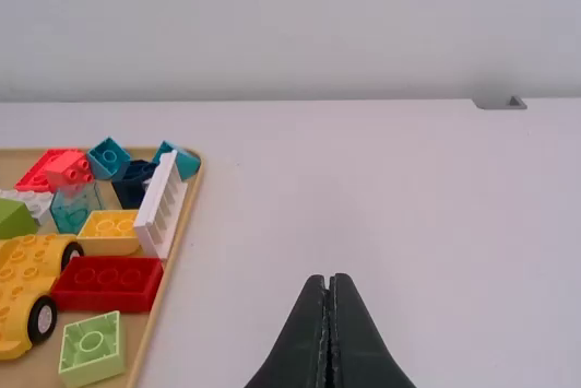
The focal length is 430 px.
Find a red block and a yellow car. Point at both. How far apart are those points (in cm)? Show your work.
Red block: at (108, 283), depth: about 28.8 cm
Yellow car: at (9, 292), depth: about 28.2 cm
Offset across the image: about 6.4 cm
Depth offset = 28.8 - 28.2 = 0.6 cm
Straight-line distance = sqrt(offset across the image^2 + depth offset^2) = sqrt(6.4^2 + 0.6^2) = 6.4 cm
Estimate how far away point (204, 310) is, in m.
0.298
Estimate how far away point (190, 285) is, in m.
0.315
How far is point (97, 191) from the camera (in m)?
0.367
